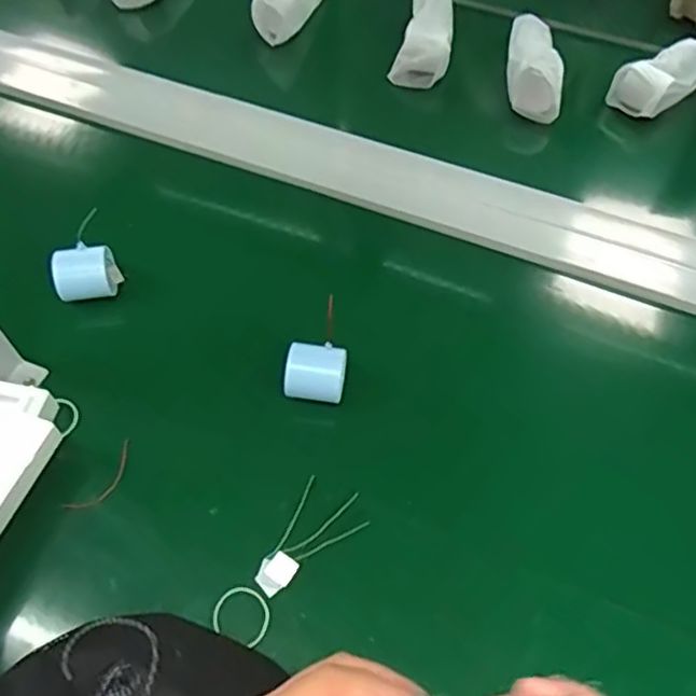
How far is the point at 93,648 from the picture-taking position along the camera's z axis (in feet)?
1.71

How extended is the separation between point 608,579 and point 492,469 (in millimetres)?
145

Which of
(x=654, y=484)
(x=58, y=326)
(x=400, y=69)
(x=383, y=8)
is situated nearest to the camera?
(x=654, y=484)

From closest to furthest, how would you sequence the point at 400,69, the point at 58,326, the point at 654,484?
the point at 654,484
the point at 58,326
the point at 400,69

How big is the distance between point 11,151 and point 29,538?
883 millimetres

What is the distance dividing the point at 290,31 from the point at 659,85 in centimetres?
54.3

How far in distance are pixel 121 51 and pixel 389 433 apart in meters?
0.95

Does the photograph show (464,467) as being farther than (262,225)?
No

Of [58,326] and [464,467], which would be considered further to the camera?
[58,326]

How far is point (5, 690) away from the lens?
500mm

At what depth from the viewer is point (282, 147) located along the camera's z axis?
114.2cm

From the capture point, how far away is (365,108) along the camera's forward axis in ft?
4.61

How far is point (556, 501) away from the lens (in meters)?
0.66

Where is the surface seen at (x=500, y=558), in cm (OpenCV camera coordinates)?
(14.8, 20.4, 65.2)

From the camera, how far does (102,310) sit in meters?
0.81

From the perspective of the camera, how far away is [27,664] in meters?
0.51

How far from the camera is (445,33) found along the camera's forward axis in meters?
0.96

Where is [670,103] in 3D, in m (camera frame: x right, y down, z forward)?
(0.447, -0.338, 0.932)

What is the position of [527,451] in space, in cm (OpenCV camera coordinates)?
(17.9, 10.4, 67.2)

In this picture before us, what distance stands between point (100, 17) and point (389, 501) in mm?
1042

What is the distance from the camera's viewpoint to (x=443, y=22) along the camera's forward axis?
3.213ft

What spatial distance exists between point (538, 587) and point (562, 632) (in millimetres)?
44

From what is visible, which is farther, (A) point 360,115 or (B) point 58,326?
(A) point 360,115
